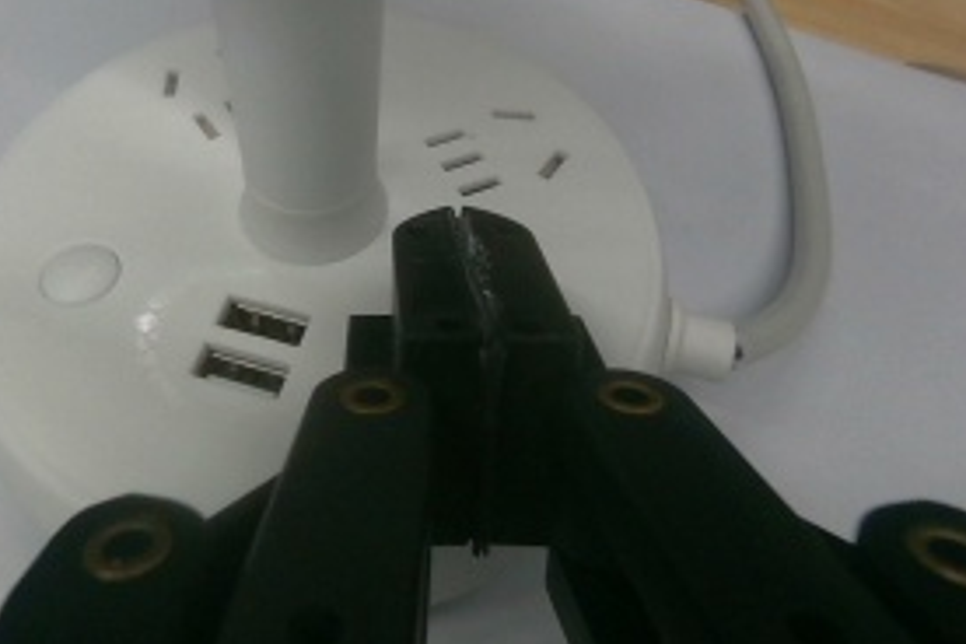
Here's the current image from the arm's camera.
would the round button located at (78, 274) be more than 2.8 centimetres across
no
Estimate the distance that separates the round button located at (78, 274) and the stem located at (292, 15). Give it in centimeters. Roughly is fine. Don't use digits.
six centimetres
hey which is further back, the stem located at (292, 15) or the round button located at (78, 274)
the round button
